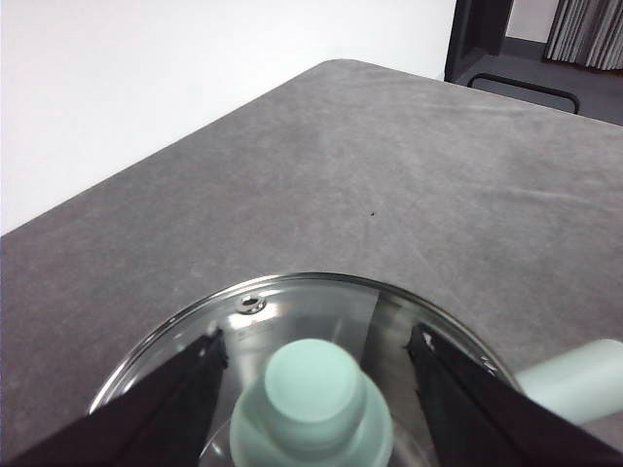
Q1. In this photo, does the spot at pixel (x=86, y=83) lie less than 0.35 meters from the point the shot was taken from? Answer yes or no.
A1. no

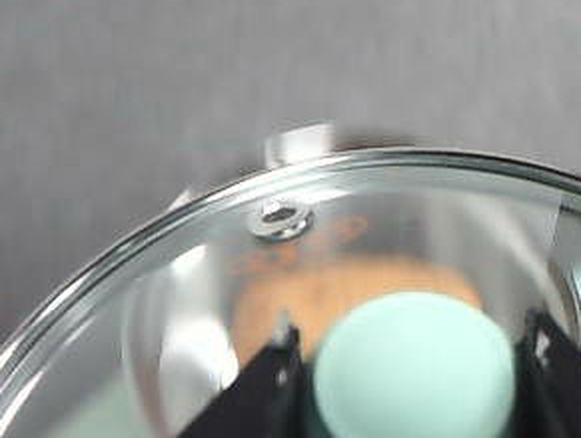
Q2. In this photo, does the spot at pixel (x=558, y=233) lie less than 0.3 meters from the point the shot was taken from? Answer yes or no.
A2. yes

